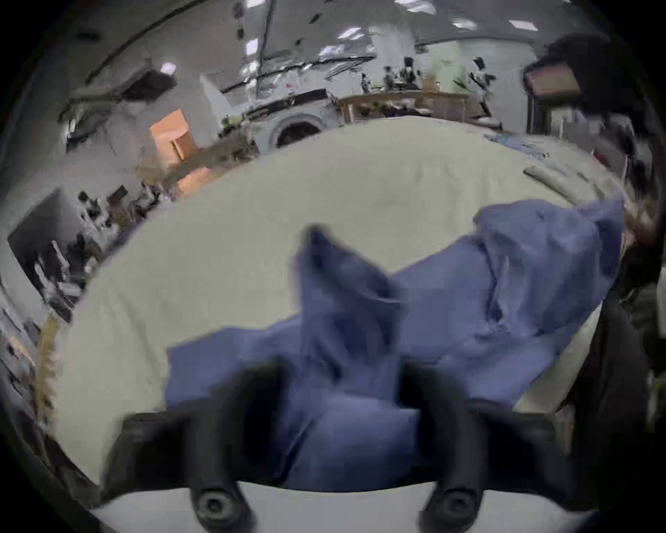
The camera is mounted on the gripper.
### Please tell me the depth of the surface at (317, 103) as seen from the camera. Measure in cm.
Maybe 103.2 centimeters.

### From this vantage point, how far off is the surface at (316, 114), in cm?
Around 108.6 centimeters.

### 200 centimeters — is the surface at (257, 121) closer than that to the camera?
Yes

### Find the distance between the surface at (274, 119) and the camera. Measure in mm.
1014 millimeters from the camera.

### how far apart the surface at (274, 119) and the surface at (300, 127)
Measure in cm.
Approximately 20.2 centimeters.

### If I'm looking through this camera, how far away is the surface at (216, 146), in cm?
Estimated at 109.6 centimeters.

